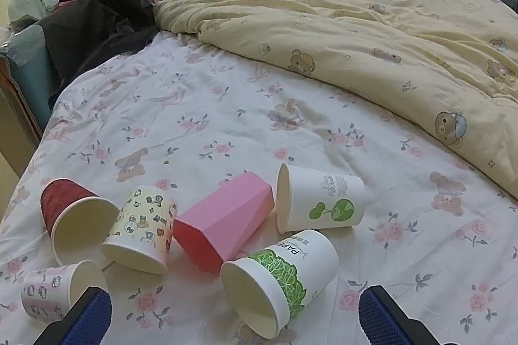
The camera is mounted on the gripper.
### Which way, left or right, should the green-leaf cup at <279, 282> be dragged across the image to reach the kitty cup at <63, 289>?
left

### Is the 4 cm finger gap wide enough to fit the green-leaf cup at <279, 282>? Return a boolean.
false

